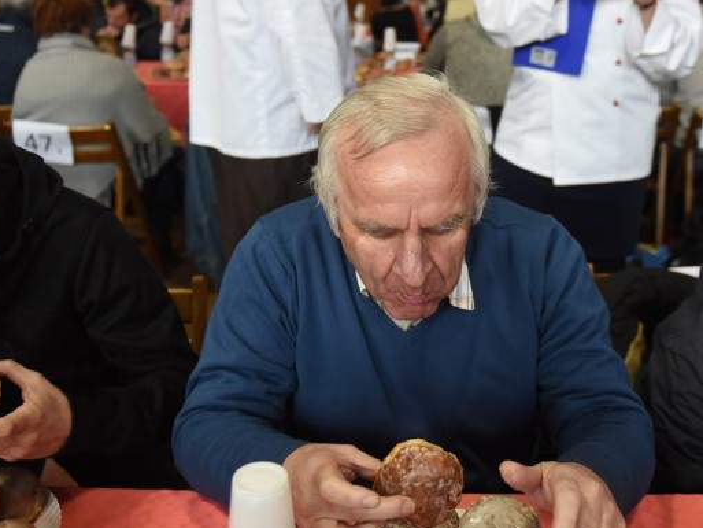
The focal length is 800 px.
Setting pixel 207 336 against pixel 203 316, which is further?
pixel 203 316

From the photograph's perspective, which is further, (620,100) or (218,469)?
(620,100)

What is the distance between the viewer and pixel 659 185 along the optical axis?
4.06m

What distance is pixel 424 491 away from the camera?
980mm

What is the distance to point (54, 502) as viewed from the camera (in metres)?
1.22

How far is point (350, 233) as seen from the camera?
126cm

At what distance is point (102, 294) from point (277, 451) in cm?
59

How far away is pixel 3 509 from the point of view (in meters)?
1.15

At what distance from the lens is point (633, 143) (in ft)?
8.43

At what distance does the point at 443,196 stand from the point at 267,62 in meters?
1.75

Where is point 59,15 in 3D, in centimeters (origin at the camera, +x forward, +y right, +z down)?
(370, -132, -113)

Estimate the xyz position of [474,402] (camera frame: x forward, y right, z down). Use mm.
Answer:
(1443, 223, 249)

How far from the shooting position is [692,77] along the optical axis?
4.04 metres

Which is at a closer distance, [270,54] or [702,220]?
[270,54]

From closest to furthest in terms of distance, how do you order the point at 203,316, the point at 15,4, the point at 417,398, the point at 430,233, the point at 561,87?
1. the point at 430,233
2. the point at 417,398
3. the point at 203,316
4. the point at 561,87
5. the point at 15,4

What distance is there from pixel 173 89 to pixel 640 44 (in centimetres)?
292

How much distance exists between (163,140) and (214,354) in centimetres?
283

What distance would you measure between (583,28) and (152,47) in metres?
3.81

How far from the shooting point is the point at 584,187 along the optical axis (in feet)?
8.54

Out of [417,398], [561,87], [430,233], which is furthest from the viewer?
[561,87]

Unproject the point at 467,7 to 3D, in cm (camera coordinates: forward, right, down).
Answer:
(443, 66, -144)

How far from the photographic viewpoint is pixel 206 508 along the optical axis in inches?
49.8

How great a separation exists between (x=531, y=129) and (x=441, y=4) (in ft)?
16.2
